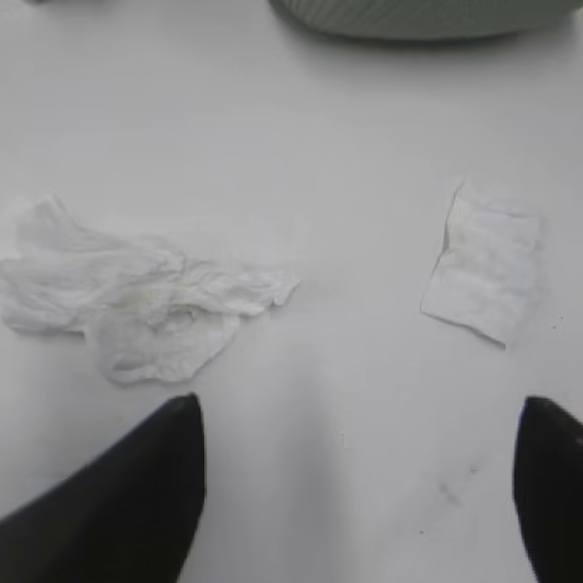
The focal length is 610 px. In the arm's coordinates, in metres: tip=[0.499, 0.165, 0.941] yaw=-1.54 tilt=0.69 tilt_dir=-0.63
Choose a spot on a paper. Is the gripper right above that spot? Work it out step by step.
Paper: at (156, 310)
Spot straight below the gripper: (181, 409)
Error right in the picture ≈ -0.016 m
Error up in the picture ≈ 0.042 m
Picture right, in the arm's axes = (cos(yaw), sin(yaw)) = (cos(-1.54), sin(-1.54)) = (0.031, -1.000)
Picture up, in the arm's axes = (-sin(yaw), cos(yaw)) = (1.000, 0.031)
Move = error right × picture right + error up × picture up = -0.016 × (0.031, -1.000) + 0.042 × (1.000, 0.031) = (0.042, 0.017) m
New position = tip + move = (0.499, 0.165) + (0.042, 0.017) = (0.541, 0.182) m
Distance to move = √(0.042² + 0.017²) = 0.045 m
Lined up (within 0.02 m)? 0.045 ≥ 0.02, so no
